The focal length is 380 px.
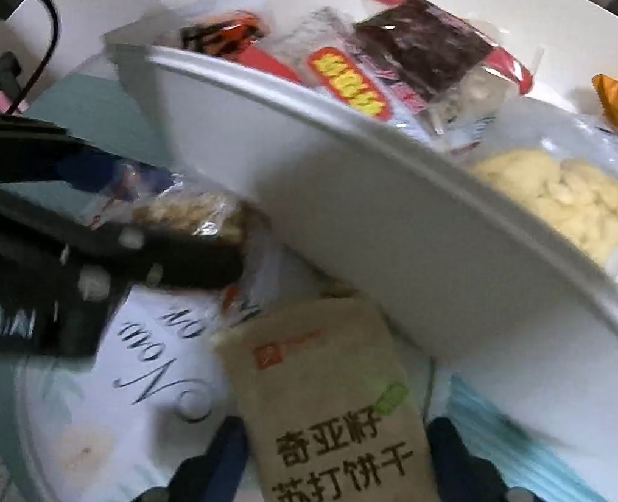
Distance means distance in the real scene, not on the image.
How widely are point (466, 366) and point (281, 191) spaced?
92mm

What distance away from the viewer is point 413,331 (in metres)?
0.135

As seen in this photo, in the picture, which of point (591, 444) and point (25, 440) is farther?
point (25, 440)

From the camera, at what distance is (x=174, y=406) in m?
0.130

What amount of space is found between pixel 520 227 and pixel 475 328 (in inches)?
1.86

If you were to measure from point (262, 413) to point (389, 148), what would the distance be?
0.092 m

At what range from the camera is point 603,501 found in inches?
3.47

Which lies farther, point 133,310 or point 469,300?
point 133,310

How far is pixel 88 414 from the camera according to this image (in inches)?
5.17

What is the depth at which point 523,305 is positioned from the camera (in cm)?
7.7

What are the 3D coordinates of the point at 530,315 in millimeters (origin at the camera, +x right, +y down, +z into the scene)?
(53, 13, 77)

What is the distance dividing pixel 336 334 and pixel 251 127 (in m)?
0.077

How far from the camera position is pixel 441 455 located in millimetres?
90

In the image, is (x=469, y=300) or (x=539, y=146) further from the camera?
(x=539, y=146)

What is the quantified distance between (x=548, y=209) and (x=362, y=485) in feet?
0.351

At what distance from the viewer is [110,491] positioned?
0.112 meters

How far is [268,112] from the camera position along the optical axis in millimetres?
102

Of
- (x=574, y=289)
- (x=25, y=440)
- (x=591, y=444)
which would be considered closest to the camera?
(x=574, y=289)

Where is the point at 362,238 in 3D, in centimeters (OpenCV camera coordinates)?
(1.7, -0.4, 11.6)

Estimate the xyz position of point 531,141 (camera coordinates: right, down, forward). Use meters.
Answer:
(0.081, -0.046, 0.119)

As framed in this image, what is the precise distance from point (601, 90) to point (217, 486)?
0.941 feet

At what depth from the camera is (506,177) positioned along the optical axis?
0.108m

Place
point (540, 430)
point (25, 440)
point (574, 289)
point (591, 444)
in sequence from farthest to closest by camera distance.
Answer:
point (25, 440), point (540, 430), point (591, 444), point (574, 289)
